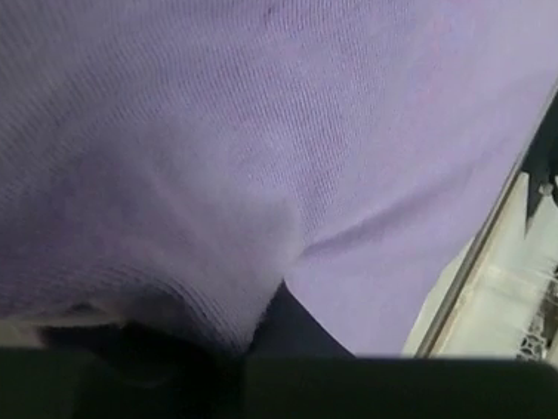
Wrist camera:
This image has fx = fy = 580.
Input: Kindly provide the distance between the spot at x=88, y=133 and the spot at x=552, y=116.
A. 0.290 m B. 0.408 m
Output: B
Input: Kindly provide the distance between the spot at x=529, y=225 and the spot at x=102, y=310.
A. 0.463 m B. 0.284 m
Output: A
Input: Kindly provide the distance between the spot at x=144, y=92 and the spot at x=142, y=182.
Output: 0.016 m
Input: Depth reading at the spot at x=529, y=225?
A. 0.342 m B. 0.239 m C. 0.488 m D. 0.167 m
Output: C
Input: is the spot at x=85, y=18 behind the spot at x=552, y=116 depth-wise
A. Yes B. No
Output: B
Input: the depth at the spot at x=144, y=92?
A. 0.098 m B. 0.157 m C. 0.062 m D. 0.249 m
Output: A
